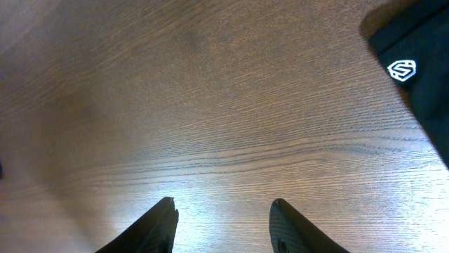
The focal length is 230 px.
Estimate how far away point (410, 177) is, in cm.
20.0
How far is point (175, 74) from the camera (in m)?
0.264
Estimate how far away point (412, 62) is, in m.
0.163
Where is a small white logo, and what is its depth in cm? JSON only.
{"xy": [403, 67], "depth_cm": 16.8}
